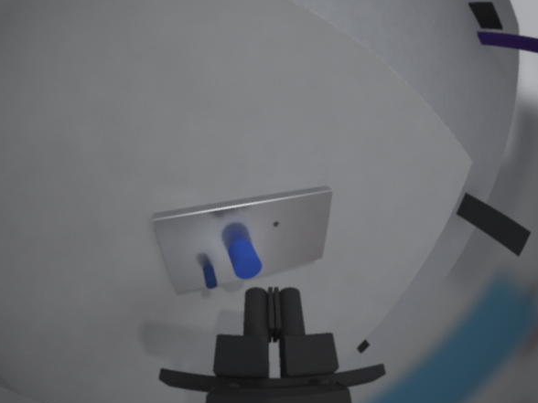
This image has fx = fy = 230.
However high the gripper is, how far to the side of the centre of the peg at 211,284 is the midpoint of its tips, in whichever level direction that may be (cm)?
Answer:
3.4
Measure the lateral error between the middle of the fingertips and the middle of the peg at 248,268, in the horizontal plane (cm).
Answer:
0.7
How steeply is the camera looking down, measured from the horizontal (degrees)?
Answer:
57
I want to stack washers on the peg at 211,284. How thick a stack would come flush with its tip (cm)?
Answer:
1.7
